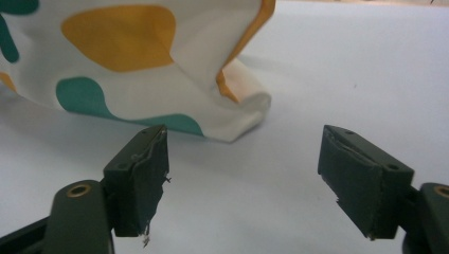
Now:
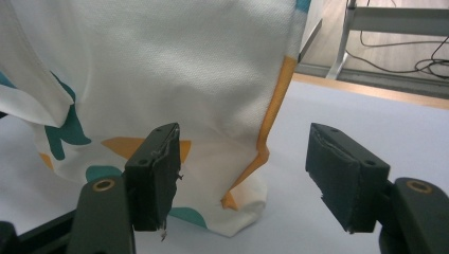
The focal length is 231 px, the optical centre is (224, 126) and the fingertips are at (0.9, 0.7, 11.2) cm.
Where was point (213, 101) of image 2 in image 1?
out of view
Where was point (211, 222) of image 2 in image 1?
[207, 127]
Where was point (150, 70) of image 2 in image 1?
out of view
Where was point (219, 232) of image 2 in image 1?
[217, 137]
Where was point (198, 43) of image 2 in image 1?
out of view
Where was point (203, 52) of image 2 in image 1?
out of view
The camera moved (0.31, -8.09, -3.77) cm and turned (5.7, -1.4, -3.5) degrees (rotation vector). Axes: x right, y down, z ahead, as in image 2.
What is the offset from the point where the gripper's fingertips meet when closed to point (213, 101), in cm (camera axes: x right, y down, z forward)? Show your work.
Match in image 1: out of view, so can't triangulate
Depth ≈ 12.6 cm
Right of the camera = (x − centre x) × depth ÷ focal length = (213 − 224) × 12.6 ÷ 231 = -0.6 cm
Down from the camera = (y − centre y) × depth ÷ focal length = (101 − 126) × 12.6 ÷ 231 = -1.4 cm
From the fingertips = (right, down, depth) − fingertips = (-0.6, -1.4, 12.6) − (0.9, 0.7, 11.2) = (-1.5, -2.1, 1.4) cm
Between the fingers? no
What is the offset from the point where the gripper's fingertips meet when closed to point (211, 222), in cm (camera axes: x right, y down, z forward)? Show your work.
Match in image 1: (207, 127)
Lens distortion: small
Without the rotation = (207, 127) rotated by (-5.7, 1.4, 3.5) degrees = (212, 149)
Disparity in y = 149 − 222 = -73 px
Pixels from centre = 149 − 126 = 23 px
Depth = (focal length × move down − pixels from centre × move ahead) ÷ disparity = (231 × (-8.09) − 23 × (-3.77)) ÷ (-73) = (-1868.79 − (-86.71)) ÷ (-73) = -1782.08 ÷ (-73) = 24.4 cm
Right of the camera = (x − centre x) × depth ÷ focal length = (211 − 224) × 24.4 ÷ 231 = -1.4 cm
Down from the camera = (y − centre y) × depth ÷ focal length = (222 − 126) × 24.4 ÷ 231 = 10.1 cm
From the fingertips = (right, down, depth) − fingertips = (-1.4, 10.1, 24.4) − (0.9, 0.7, 11.2) = (-2.3, 9.4, 13.2) cm
Between the fingers? no
